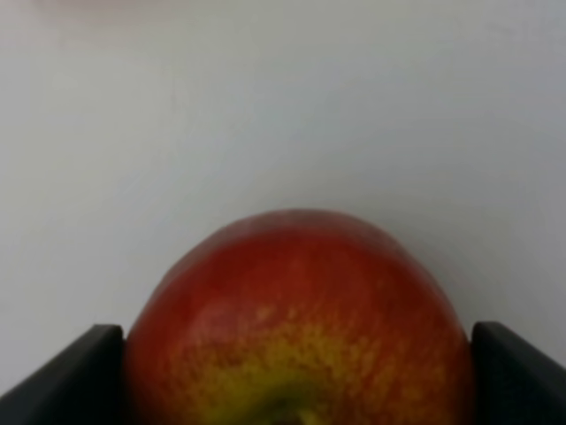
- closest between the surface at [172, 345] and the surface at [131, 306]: The surface at [172, 345].
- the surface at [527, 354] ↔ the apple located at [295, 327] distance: 5 cm.
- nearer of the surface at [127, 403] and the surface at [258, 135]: The surface at [127, 403].
